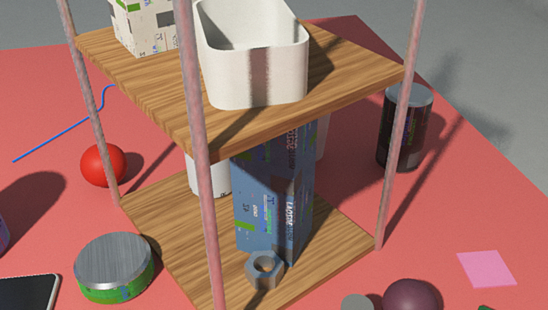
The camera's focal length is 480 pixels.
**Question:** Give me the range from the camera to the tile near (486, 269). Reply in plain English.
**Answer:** The distance between the lens and the tile near (486, 269) is 55.9 centimetres.

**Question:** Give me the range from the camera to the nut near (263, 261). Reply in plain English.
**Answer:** The distance between the lens and the nut near (263, 261) is 54.8 centimetres.

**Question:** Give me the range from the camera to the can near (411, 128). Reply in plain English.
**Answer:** The distance between the lens and the can near (411, 128) is 65.4 centimetres.

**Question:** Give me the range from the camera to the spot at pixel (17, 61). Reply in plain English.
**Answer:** The distance between the lens and the spot at pixel (17, 61) is 102.0 centimetres.

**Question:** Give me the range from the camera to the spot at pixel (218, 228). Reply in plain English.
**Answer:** The distance between the lens and the spot at pixel (218, 228) is 60.5 centimetres.

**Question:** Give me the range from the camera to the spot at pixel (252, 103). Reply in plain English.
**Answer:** The distance between the lens and the spot at pixel (252, 103) is 38.7 centimetres.

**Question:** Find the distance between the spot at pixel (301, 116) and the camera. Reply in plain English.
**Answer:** The spot at pixel (301, 116) appears at a camera distance of 38.2 centimetres.

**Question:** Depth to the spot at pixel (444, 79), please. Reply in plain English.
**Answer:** The camera's distance to the spot at pixel (444, 79) comes out to 264.8 centimetres.

